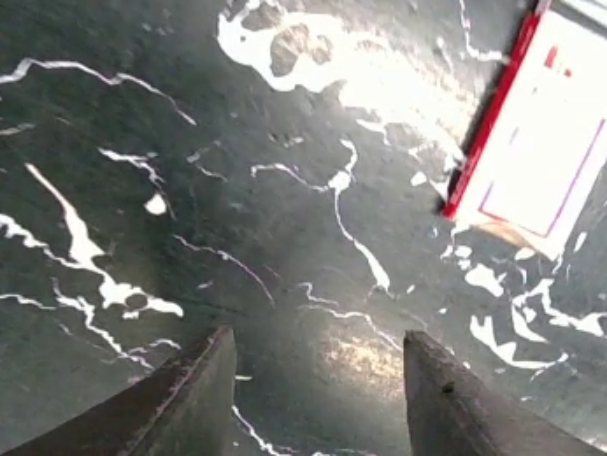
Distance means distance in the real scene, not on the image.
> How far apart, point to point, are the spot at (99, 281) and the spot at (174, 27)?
Around 8.1 cm
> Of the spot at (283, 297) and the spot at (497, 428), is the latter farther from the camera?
No
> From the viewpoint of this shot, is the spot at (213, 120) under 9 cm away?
No
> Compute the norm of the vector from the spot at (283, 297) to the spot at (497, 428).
Around 14.0 cm
